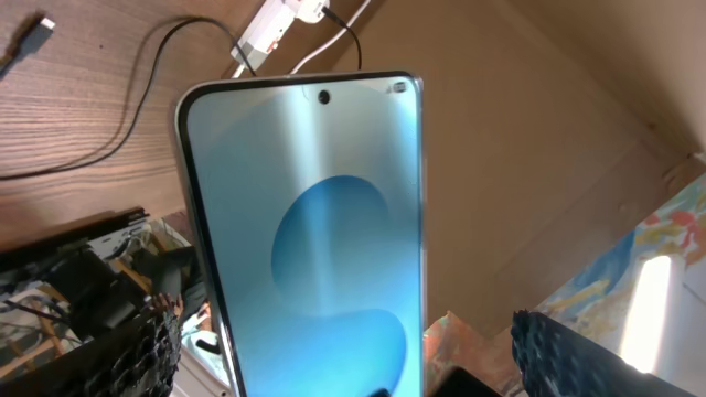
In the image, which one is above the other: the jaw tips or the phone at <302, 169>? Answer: the phone at <302, 169>
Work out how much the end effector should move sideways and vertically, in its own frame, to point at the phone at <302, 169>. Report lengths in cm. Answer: left: 1.4 cm, then up: 3.4 cm
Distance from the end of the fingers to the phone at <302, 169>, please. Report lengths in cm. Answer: approx. 4.6 cm
